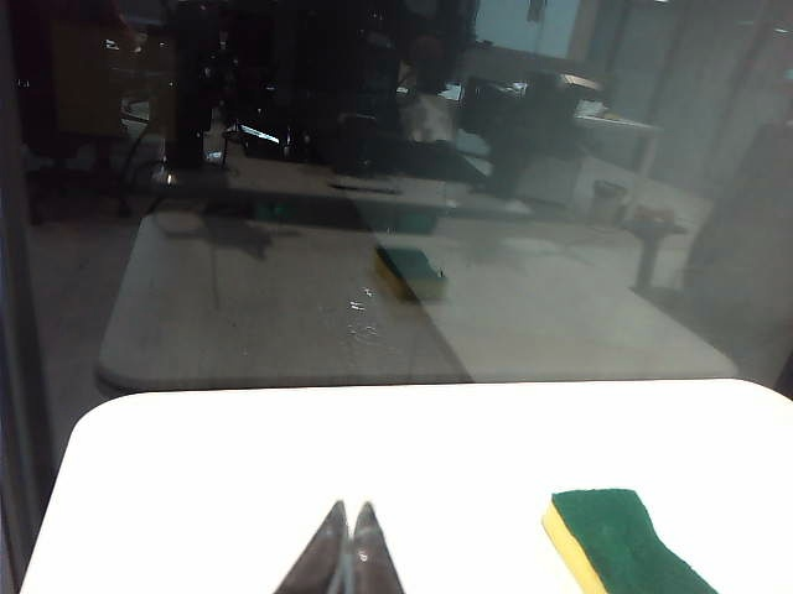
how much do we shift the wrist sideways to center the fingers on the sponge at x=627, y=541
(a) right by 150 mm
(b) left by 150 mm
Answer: a
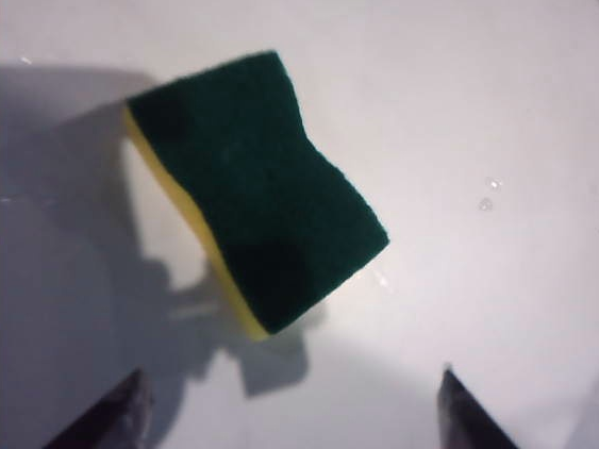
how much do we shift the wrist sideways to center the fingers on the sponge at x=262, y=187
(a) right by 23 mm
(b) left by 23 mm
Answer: b
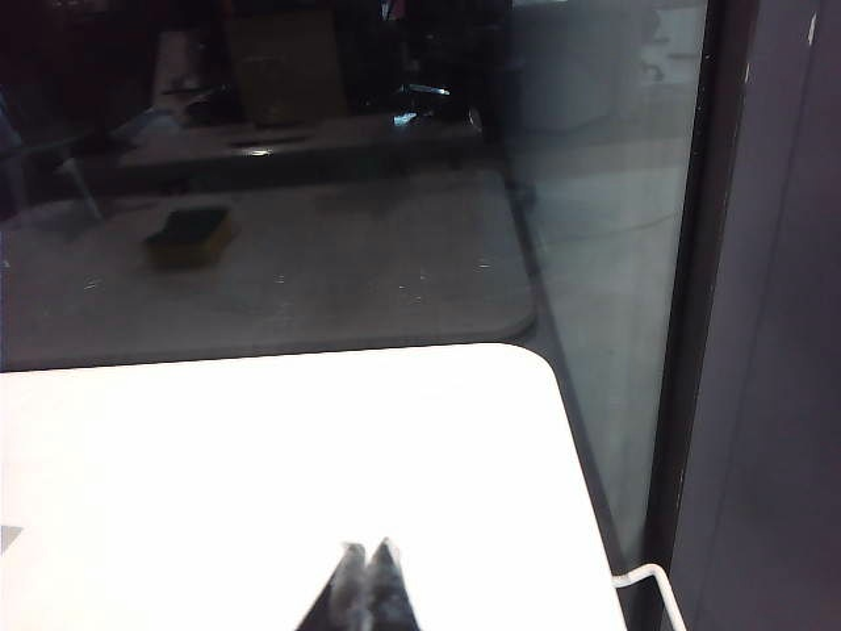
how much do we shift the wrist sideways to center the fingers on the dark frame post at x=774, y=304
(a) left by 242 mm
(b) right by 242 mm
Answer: b
